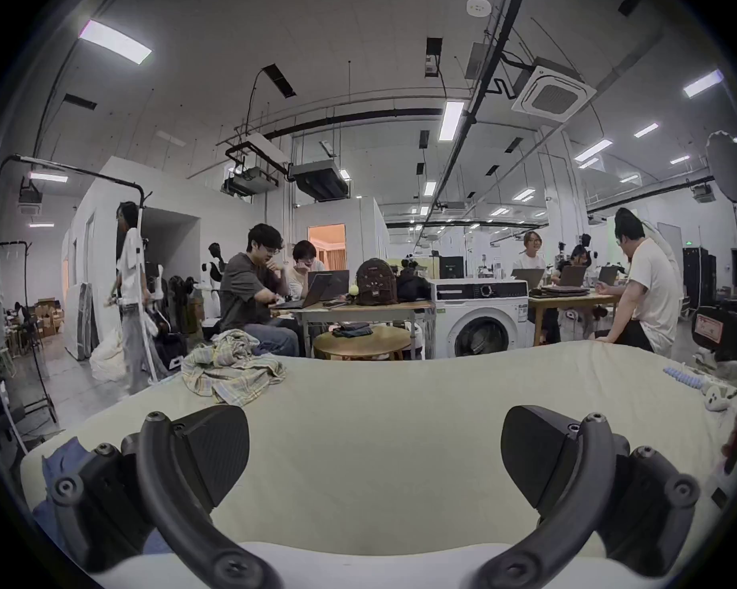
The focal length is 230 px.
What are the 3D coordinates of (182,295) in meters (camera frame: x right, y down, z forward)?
(-3.424, 0.015, 3.292)

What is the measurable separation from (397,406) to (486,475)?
291mm

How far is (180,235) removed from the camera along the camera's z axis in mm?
3738

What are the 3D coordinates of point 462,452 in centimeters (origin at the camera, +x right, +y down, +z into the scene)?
(17.5, 29.4, 33.4)

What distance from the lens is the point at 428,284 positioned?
1.344 m

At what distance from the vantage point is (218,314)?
10.703 ft

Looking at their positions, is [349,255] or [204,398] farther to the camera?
[349,255]

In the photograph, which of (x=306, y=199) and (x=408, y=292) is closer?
(x=408, y=292)

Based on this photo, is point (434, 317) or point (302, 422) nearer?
point (302, 422)

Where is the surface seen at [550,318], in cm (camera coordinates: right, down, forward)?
(168.1, 22.3, 166.1)

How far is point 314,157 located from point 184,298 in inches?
205.12

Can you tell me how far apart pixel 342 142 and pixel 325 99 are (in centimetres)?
222.0

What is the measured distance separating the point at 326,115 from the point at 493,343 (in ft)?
18.529

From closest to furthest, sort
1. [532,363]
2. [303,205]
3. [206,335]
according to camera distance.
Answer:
1. [532,363]
2. [206,335]
3. [303,205]

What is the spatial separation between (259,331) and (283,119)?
186.68 inches

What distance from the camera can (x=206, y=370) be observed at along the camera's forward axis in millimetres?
617

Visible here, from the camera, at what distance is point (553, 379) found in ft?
1.681

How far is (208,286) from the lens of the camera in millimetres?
3005

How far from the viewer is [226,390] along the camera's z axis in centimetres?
51.6

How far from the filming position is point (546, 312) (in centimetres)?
169.6

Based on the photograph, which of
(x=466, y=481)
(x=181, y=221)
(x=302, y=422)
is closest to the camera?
(x=466, y=481)

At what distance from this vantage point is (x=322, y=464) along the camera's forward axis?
329 millimetres

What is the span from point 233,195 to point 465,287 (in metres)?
6.164
